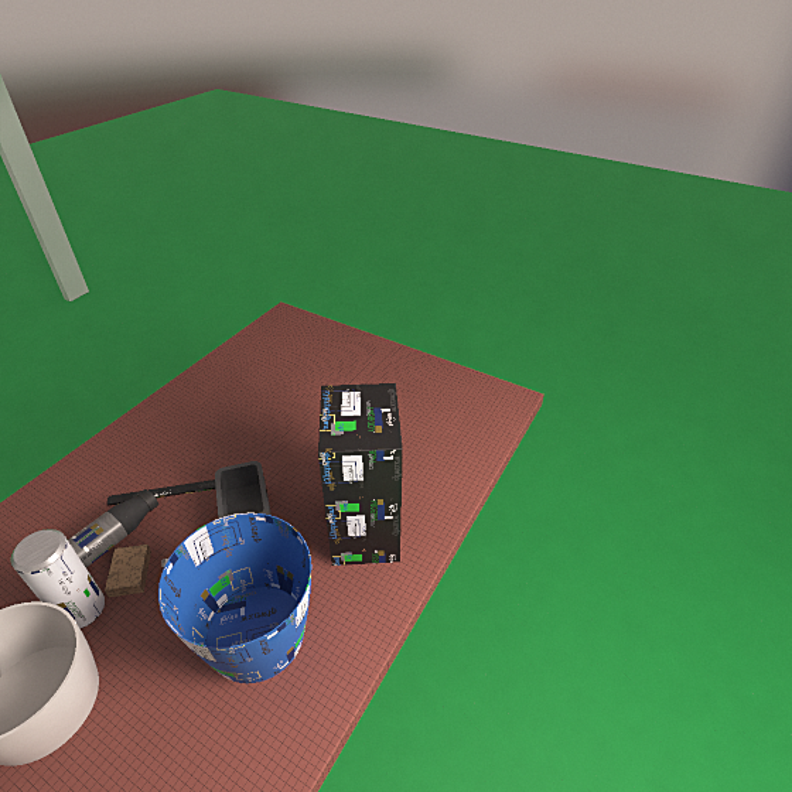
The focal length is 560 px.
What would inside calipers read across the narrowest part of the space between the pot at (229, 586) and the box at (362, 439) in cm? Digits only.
4.6
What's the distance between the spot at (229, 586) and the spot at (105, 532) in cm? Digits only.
18.8
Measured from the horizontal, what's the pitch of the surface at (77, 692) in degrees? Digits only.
85
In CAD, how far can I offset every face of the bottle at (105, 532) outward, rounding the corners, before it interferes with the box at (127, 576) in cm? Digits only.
0.7
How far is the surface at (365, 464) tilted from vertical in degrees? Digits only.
0
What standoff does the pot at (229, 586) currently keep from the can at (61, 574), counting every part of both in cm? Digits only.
11.7
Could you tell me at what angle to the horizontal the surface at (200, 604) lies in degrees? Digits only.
80
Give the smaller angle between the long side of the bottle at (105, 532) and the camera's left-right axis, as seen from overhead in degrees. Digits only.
55
